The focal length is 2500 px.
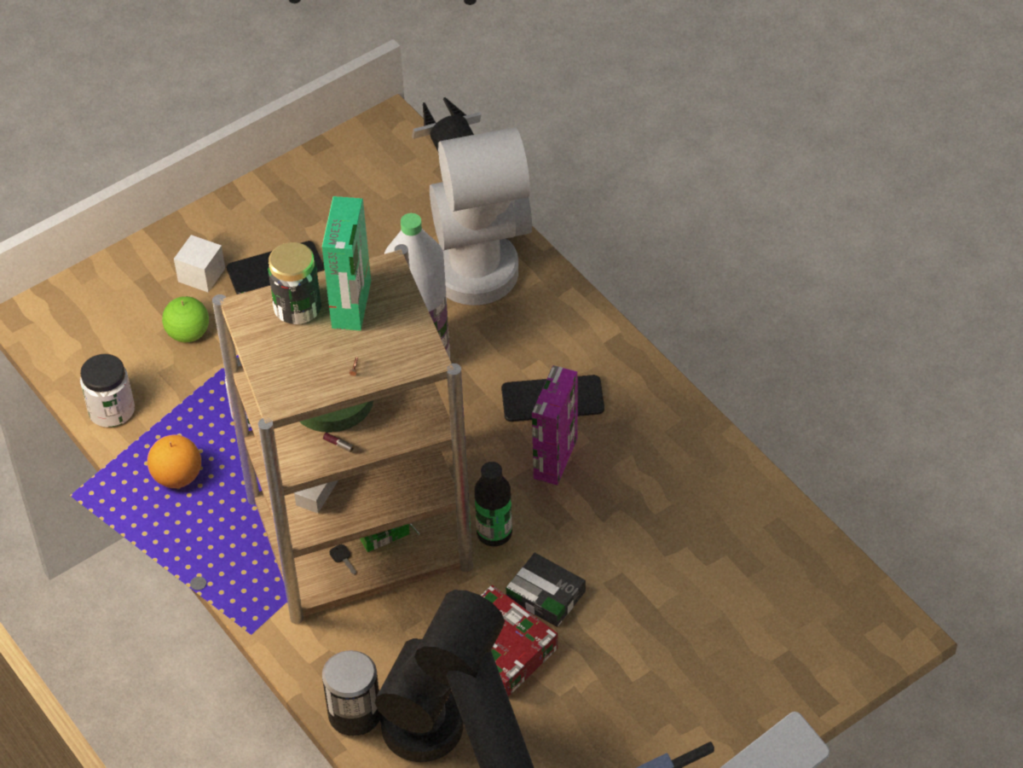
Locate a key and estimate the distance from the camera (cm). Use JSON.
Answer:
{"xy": [342, 556], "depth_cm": 359.3}

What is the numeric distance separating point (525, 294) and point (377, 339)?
2.209ft

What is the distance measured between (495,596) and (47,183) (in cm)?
195.6

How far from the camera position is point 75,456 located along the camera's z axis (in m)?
4.299

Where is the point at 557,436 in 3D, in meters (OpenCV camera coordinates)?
(0.067, 0.075, 3.600)

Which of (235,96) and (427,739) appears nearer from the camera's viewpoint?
(427,739)

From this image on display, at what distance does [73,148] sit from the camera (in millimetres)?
5154

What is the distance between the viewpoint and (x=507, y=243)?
3941 mm

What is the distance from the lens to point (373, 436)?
3.364 meters

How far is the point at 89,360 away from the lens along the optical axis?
3.727m

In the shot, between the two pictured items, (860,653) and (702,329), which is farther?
(702,329)

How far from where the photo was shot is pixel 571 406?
363.9cm

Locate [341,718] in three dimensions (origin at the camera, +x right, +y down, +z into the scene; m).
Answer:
(-0.231, 0.454, 3.393)

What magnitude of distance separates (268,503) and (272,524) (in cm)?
16.1

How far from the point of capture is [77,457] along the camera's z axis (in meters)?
4.303

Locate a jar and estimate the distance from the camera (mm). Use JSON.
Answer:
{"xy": [294, 283], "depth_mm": 3234}

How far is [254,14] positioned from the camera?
539.1 cm

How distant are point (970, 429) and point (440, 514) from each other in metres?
1.395

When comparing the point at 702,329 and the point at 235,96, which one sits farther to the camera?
the point at 235,96
